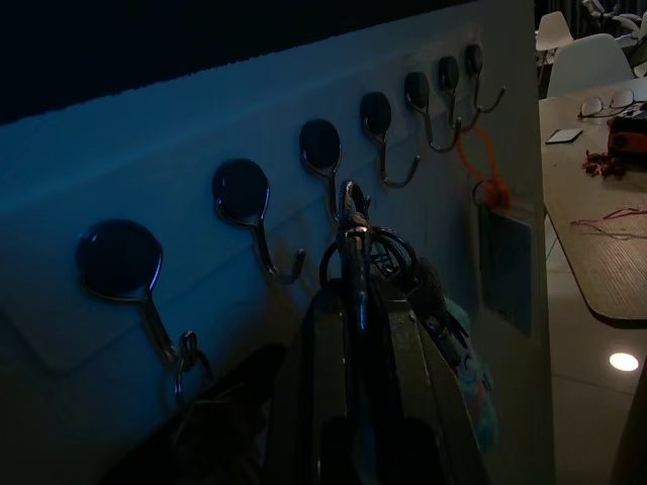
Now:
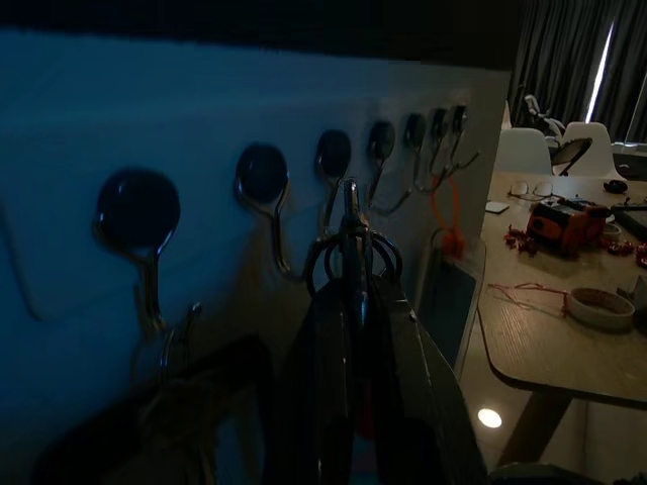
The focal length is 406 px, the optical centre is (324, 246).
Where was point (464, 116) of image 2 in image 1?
[477, 55]
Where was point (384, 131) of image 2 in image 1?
[375, 104]
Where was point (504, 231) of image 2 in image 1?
[582, 159]
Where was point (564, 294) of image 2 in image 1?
out of view
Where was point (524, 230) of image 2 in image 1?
[605, 152]
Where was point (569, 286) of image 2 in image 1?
out of view
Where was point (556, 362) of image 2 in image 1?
out of view
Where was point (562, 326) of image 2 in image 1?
out of view
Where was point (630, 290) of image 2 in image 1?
out of view
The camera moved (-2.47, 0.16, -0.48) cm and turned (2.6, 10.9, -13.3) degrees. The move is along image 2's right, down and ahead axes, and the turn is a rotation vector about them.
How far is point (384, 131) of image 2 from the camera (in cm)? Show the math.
Same point in image 1: (375, 104)
Lens distortion: small
With the camera's turn undone = (375, 104) rotated by (-2.6, -10.9, 13.3) degrees = (326, 132)
Disparity in x = 326 - 384 = -58 px
Pixels from centre = 326 - 324 = 2 px
Depth = (focal length * move right - pixels from centre * move ahead) / disparity = (406 * (-2.47) - 2 * (-0.48)) / (-58) = (-1002.82 - (-0.96)) / (-58) = -1001.86 / (-58) = 17.3 cm
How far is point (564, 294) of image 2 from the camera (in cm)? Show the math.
Same point in image 1: out of view, so can't triangulate
Estimated depth ≈ 68.0 cm
